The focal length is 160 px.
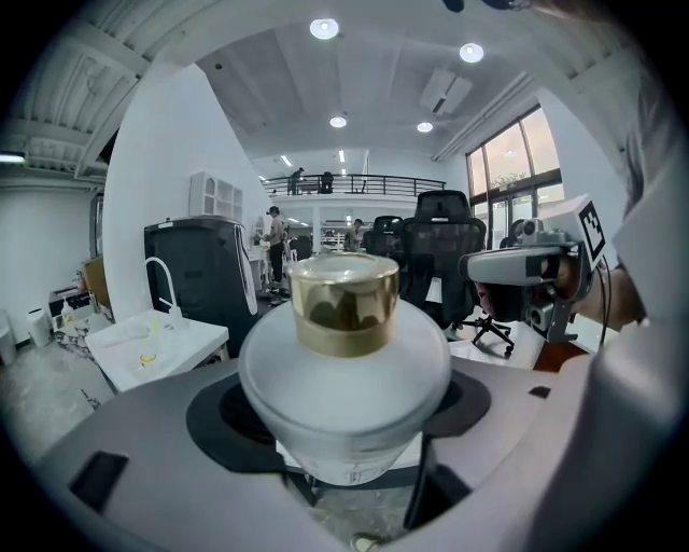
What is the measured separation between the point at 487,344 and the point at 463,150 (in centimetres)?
662.8

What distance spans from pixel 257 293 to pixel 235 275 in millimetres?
1573

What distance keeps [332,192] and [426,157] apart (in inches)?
161.52

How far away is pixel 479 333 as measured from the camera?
1202mm

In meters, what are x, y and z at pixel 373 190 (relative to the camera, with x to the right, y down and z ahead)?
(1.127, -3.175, 5.837)

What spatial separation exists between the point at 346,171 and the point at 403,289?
618.7cm

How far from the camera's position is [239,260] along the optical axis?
1.10 meters

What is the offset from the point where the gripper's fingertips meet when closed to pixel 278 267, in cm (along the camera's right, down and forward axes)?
(-142.6, -15.0, 326.0)

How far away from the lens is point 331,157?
17.830ft

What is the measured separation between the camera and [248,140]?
4.67m

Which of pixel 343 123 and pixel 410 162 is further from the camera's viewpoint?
pixel 410 162

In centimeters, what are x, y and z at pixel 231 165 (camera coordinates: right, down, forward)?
(-200.5, -191.9, 225.9)

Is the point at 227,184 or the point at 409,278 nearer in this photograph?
the point at 409,278

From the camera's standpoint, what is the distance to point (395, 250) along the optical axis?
163.5 cm

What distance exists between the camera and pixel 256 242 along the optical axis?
3.35m

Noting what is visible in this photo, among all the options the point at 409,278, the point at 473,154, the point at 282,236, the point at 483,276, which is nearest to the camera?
the point at 483,276

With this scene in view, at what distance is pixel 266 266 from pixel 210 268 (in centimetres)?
270.7

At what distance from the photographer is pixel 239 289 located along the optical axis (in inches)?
42.64

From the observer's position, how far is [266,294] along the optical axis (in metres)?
2.33

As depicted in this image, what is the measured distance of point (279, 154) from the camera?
5.20 meters

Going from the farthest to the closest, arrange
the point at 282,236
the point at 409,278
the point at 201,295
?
the point at 282,236
the point at 409,278
the point at 201,295

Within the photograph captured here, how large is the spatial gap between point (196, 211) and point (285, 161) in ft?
17.17

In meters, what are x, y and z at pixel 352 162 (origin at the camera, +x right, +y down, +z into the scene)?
(0.335, -4.231, 5.539)

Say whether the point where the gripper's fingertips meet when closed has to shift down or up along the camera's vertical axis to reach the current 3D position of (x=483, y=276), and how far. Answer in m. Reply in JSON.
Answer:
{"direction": "up", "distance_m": 0.050}

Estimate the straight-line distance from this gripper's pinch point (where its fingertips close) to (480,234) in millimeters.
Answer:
1006

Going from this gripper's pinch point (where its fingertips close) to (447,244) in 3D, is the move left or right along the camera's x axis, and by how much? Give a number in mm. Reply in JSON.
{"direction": "right", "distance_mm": 606}

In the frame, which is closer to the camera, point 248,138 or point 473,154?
point 473,154
